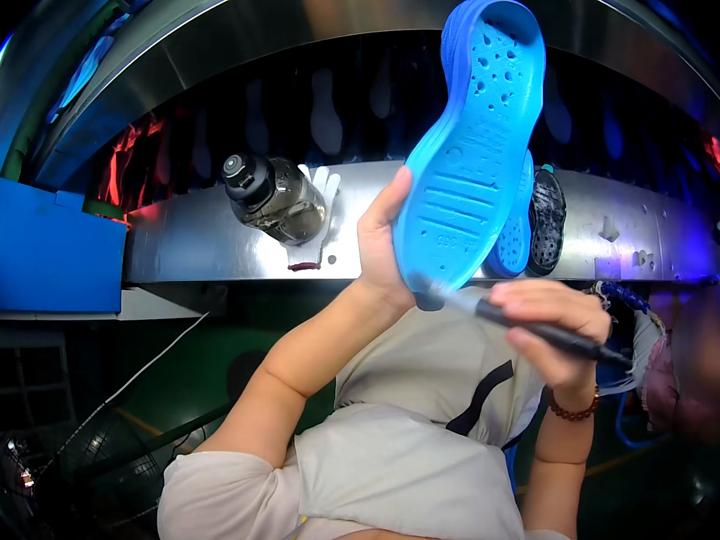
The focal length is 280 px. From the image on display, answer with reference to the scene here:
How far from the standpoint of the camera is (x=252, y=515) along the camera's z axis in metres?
0.113

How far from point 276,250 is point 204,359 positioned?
3.646 ft

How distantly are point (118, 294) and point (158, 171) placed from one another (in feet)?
1.377

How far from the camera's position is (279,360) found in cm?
28.8

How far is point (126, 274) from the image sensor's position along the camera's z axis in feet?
2.131

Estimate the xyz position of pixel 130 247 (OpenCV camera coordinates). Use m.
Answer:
(-0.723, -0.083, 0.652)

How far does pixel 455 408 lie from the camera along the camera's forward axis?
32.6 centimetres

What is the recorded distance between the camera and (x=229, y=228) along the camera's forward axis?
582 millimetres

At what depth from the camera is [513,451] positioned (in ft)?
1.607

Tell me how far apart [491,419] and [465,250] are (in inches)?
11.61

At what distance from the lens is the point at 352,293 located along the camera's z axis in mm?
236

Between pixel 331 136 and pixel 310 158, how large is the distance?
0.071m

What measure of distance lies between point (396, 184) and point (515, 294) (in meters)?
0.109

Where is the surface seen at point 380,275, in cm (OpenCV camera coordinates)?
(1.5, 0.4, 21.0)

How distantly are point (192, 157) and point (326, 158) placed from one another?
16.85 inches

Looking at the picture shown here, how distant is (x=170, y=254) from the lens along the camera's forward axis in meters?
0.611

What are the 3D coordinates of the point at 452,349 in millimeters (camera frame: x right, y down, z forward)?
(133, 112, 371)

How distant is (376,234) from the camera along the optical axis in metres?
0.201
